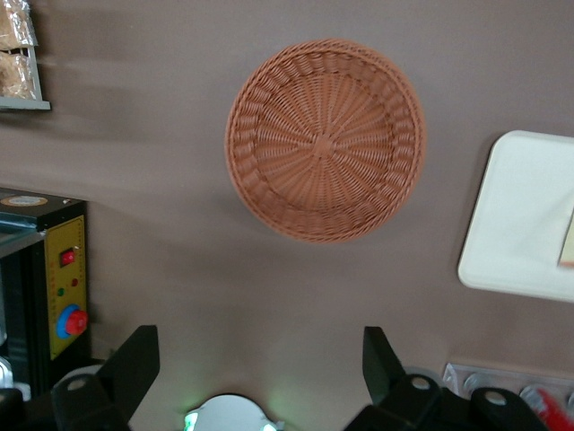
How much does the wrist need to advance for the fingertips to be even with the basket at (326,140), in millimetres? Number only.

411

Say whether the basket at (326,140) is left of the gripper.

no

